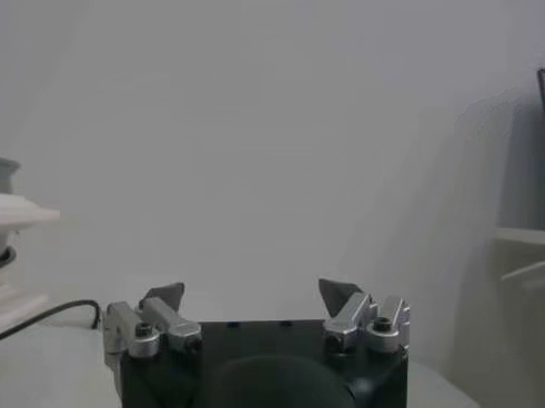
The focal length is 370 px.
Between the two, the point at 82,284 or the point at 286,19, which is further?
the point at 286,19

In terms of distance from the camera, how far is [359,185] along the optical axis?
23.07 inches

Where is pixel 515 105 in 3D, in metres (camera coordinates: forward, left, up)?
(0.652, -0.409, 0.166)

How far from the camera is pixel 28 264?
0.48 m

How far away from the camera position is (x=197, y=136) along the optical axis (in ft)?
1.75

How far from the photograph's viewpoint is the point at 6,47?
0.48 m

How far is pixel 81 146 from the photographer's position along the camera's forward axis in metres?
0.50

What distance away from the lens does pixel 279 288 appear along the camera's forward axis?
1.824 ft

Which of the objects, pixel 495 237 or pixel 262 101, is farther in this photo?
pixel 495 237

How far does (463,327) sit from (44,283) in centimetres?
65.3

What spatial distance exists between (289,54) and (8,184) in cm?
44.0

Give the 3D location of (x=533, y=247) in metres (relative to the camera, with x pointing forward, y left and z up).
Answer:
(0.567, -0.383, -0.065)

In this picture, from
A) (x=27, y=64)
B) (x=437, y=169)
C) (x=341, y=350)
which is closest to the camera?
(x=341, y=350)

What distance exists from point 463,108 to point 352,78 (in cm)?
19.8

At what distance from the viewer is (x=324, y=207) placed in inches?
22.57

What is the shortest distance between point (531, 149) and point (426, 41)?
0.846ft

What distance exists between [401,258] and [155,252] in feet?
1.26

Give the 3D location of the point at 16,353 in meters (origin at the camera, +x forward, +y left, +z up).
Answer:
(0.399, 0.301, -0.175)

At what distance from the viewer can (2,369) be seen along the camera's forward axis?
36.2 cm

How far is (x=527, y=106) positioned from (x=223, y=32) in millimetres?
527

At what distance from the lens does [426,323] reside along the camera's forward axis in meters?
0.60

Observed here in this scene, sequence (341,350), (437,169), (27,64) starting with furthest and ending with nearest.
(437,169), (27,64), (341,350)
